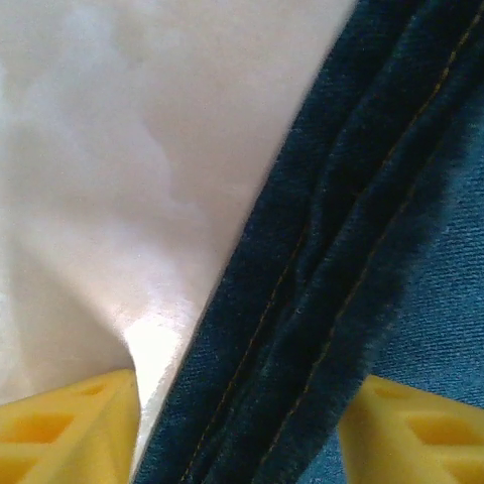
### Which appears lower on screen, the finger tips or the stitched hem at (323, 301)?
the finger tips

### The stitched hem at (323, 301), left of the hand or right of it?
right

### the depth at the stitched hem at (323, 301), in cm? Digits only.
8.2

